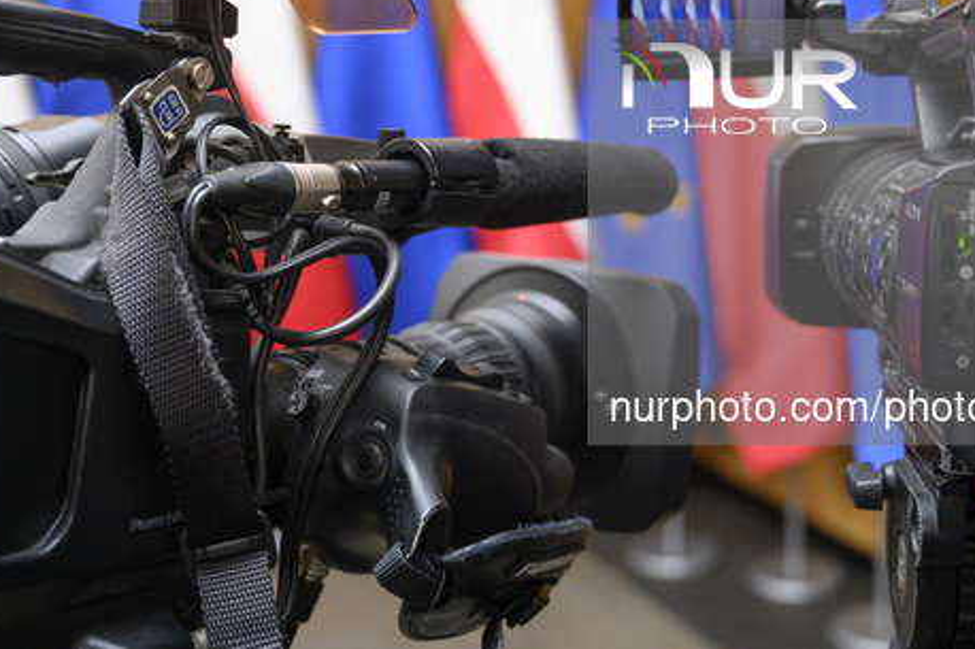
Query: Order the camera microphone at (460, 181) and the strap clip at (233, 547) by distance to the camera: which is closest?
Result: the strap clip
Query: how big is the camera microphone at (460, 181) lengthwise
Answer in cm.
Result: 24.2 centimetres
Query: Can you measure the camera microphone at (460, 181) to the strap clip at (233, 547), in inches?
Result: 8.3 inches
